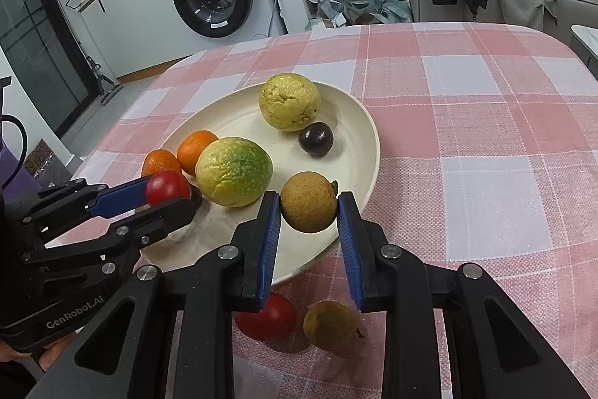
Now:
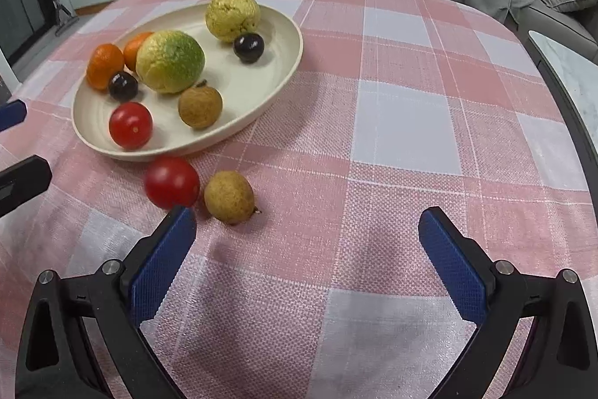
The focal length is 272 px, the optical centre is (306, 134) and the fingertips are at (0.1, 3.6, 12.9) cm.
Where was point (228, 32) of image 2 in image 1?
[290, 124]
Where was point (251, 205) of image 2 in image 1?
[354, 333]
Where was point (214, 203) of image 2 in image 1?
[314, 335]
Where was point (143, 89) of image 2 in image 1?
[211, 203]
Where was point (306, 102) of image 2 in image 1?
[391, 199]
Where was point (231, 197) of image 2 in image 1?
[334, 331]
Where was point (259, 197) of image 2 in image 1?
[361, 323]
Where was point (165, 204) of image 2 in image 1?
[262, 336]
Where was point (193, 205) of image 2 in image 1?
[291, 334]
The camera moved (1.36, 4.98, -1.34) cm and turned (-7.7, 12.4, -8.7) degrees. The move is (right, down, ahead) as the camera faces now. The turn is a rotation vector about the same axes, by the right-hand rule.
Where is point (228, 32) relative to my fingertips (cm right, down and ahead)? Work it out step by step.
Same point in image 1: (290, 124)
Lens distortion: too large to triangulate
Depth ~ 23.1 cm
Right of the camera ~ -7.2 cm
Down from the camera ~ -9.4 cm
Offset = (right, down, depth) - fingertips = (-7.2, -9.4, 23.1) - (0.1, 3.6, 12.9) = (-7.3, -13.0, 10.2) cm
Would the fingertips close on that exact spot? no
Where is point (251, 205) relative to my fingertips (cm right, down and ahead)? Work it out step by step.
Same point in image 1: (354, 333)
Lens distortion: too large to triangulate
Depth ~ 13.6 cm
Right of the camera ~ -2.9 cm
Down from the camera ~ 3.7 cm
Offset = (right, down, depth) - fingertips = (-2.9, 3.7, 13.6) - (0.1, 3.6, 12.9) = (-3.0, 0.1, 0.7) cm
Would the fingertips close on that exact spot? maybe
